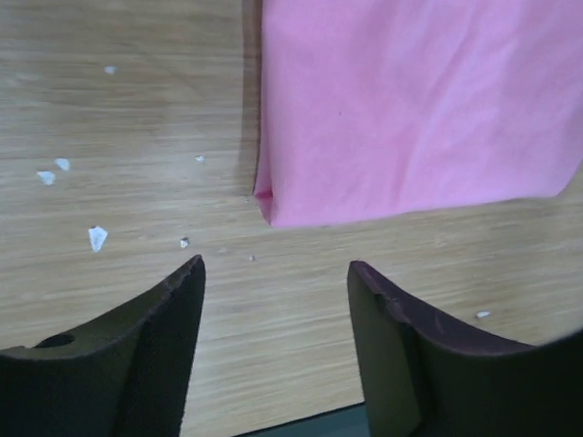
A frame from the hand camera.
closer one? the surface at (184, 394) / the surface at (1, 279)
The closer one is the surface at (184, 394).
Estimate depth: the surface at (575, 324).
I'd estimate 46.3 cm.
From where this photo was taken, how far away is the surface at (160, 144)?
It's about 20.2 cm away.
